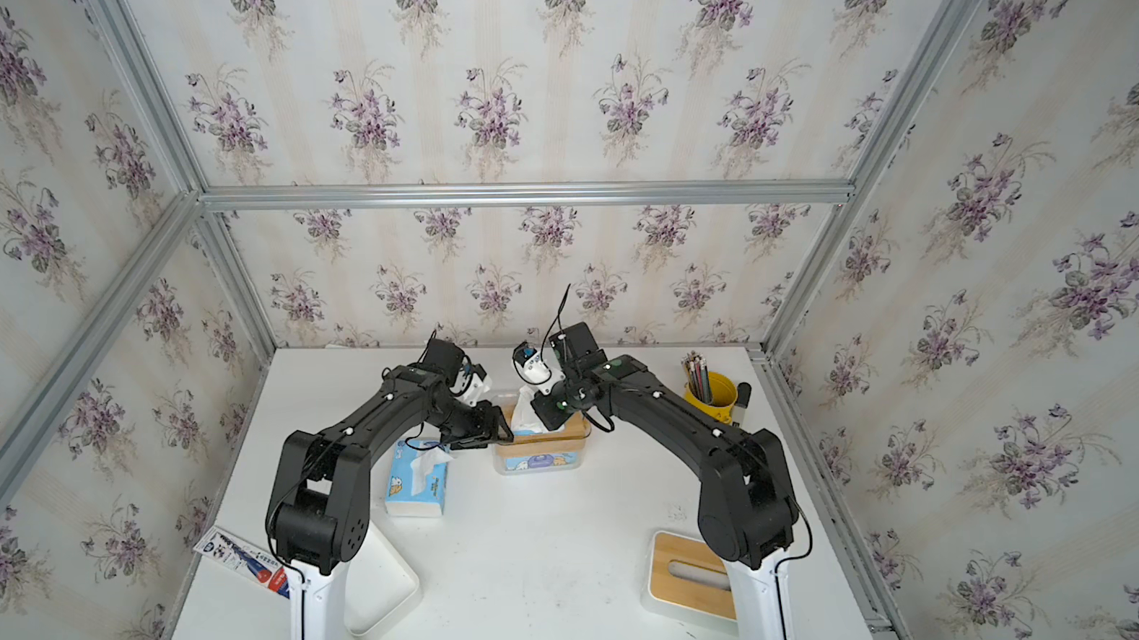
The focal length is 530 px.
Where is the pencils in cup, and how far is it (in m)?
(695, 368), 0.970 m
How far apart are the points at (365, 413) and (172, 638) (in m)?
0.538
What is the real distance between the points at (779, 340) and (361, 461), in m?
1.075
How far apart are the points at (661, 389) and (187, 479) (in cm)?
84.4
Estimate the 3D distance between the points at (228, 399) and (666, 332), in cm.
98.8
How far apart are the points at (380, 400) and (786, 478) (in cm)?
48.1
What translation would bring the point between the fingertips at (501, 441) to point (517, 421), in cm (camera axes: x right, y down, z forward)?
3.0, -3.5, 2.9
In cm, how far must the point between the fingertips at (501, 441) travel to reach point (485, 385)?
10.7
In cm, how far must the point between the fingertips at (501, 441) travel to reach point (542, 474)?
11.2
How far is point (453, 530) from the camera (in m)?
0.944
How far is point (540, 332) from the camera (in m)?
1.247
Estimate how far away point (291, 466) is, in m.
0.556
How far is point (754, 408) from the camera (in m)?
1.097
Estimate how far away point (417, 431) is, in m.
0.757
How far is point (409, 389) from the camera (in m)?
0.705
